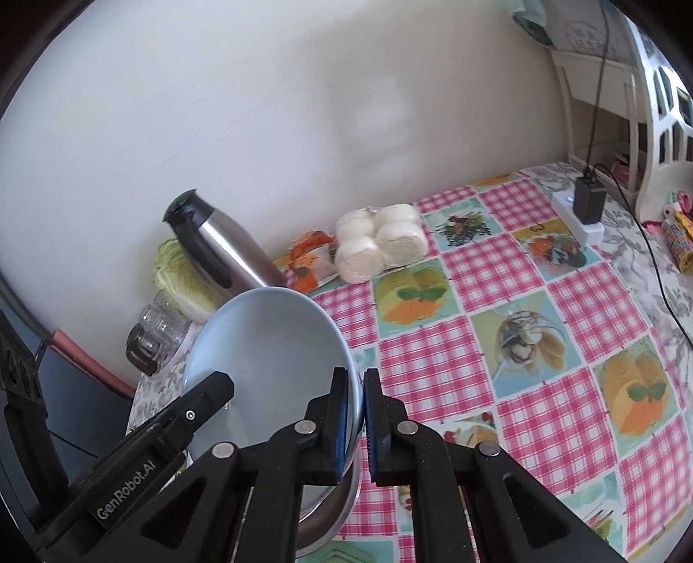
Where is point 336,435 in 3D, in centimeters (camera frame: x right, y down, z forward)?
(-0.5, 4.1, 7.6)

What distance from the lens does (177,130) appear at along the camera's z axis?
0.380 m

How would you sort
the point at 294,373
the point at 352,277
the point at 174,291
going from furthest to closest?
1. the point at 174,291
2. the point at 352,277
3. the point at 294,373

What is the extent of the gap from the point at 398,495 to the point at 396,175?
0.556 metres

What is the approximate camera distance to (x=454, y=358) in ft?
0.967

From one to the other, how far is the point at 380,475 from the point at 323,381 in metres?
0.074

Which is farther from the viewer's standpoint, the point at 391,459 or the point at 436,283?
the point at 436,283

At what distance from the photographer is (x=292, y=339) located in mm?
143

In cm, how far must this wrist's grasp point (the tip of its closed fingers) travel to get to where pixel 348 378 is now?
2.3

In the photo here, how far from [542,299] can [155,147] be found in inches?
30.48

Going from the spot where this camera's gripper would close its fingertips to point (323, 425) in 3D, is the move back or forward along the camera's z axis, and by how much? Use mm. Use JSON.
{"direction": "back", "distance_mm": 48}

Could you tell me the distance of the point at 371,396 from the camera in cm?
9.5

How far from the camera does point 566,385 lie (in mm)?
208

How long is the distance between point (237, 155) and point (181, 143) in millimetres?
140

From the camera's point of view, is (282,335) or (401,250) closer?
(282,335)

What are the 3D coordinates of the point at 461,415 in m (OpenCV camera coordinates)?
(0.118, 0.118, 0.251)

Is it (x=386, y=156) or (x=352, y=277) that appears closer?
(x=352, y=277)

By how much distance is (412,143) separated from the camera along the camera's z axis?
0.460 metres

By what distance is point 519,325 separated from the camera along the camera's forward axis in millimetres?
276

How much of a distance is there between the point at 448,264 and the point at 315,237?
10.50 inches

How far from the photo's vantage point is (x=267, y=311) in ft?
0.471

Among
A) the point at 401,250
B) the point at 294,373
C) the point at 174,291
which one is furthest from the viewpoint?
the point at 174,291

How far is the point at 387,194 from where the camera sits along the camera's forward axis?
543 mm

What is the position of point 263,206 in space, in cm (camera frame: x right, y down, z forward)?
(-19.6, -22.0, 54.3)

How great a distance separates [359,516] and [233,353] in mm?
226

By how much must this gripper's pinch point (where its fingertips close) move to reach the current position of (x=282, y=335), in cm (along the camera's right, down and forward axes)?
(-4.0, -1.9, 1.7)

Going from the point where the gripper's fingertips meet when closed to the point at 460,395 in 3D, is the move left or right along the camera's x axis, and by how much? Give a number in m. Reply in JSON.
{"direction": "right", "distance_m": 0.119}
